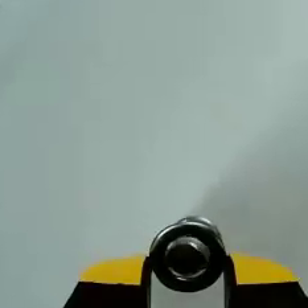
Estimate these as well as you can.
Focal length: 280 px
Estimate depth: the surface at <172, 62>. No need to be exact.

22 cm.

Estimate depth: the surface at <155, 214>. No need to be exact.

20 cm.

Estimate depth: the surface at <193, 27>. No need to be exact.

22 cm.

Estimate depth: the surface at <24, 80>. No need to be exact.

25 cm.

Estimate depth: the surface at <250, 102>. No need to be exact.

20 cm.

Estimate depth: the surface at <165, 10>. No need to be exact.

23 cm.

